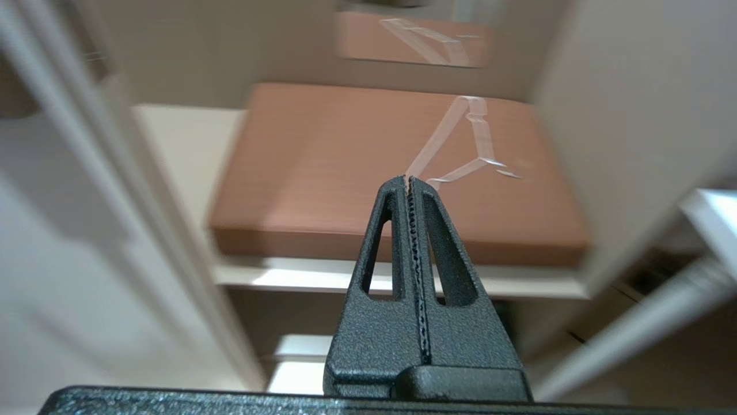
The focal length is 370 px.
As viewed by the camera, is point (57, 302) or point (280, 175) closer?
point (57, 302)

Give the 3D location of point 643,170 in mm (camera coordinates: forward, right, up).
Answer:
(572, 427, 63)

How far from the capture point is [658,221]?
0.537 metres

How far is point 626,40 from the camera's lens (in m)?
0.619

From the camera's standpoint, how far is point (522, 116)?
873 mm

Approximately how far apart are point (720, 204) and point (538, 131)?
0.429m

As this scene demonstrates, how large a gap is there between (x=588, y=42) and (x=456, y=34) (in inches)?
10.67

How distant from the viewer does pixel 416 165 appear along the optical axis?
29.05 inches

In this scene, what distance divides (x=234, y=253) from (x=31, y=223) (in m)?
0.327

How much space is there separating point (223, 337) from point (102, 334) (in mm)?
177

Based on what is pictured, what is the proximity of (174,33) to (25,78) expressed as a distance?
0.647m

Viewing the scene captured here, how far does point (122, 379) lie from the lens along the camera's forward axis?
722 mm

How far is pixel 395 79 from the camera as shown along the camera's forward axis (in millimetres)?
901

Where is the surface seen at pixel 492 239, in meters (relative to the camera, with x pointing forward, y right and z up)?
(0.654, 0.216, -0.051)

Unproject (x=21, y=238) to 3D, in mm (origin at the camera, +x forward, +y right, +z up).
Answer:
(384, -366, -29)

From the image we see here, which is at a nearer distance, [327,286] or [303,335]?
[327,286]

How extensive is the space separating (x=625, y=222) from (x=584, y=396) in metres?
0.634

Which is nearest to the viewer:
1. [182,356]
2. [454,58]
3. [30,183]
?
[30,183]

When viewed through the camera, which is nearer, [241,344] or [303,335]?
[241,344]

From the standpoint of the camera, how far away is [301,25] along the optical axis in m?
0.788

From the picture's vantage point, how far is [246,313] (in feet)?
3.278

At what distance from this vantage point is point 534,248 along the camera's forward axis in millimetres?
670

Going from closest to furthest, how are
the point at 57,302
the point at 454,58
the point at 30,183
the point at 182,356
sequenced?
the point at 30,183 → the point at 57,302 → the point at 182,356 → the point at 454,58
